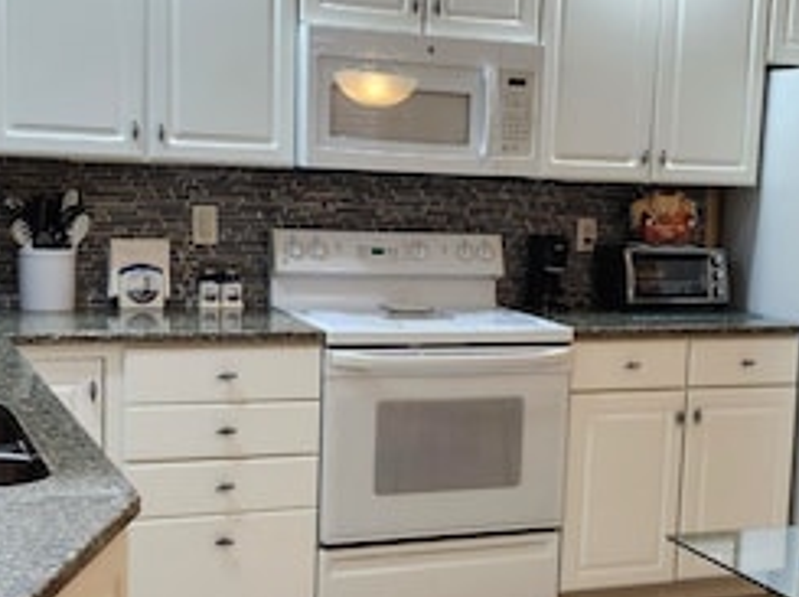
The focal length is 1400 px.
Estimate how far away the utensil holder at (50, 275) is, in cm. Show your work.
Edges: (46, 246), (46, 313)
True size ≈ 18.7 cm
Size in the image = 313 − 246 = 67 px
Depth = focal length × true size ÷ size in the image = 1400 × 18.7 ÷ 67 = 390.7 cm
